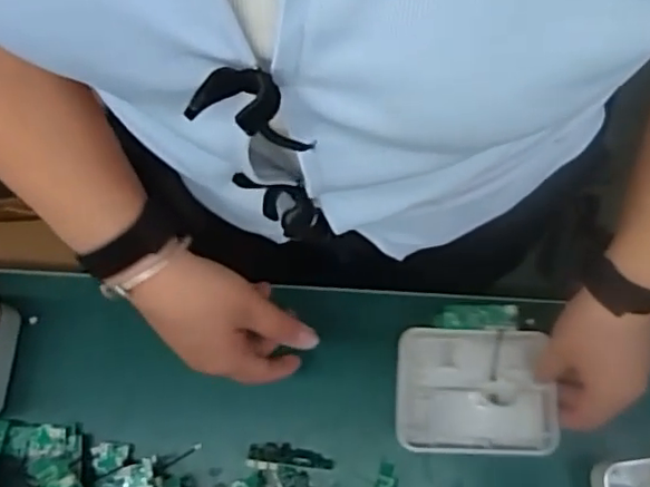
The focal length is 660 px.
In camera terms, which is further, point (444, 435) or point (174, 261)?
point (444, 435)

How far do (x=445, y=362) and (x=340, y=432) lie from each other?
108mm

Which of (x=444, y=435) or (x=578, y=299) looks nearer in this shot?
(x=578, y=299)

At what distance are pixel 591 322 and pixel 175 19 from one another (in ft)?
1.180

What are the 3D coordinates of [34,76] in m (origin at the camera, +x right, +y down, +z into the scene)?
(-0.162, -0.094, 0.396)

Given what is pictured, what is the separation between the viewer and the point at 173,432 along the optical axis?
572 mm

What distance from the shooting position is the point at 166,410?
1.895 ft

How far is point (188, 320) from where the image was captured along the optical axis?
45.2 cm

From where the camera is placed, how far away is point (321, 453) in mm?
563

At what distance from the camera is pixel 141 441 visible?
1.869 feet

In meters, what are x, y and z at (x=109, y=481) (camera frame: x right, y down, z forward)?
(-0.171, 0.193, 0.555)

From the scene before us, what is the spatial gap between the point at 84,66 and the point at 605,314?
0.358 metres

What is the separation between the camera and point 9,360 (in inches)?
23.00

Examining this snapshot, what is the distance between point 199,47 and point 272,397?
0.402 metres

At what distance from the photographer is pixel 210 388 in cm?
58.2

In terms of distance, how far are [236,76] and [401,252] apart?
25.2cm

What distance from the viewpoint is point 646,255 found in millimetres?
403

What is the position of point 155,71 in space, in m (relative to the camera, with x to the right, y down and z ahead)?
(-0.060, -0.062, 0.248)

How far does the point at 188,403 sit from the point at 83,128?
26.4 centimetres

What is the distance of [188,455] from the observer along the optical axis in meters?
0.572
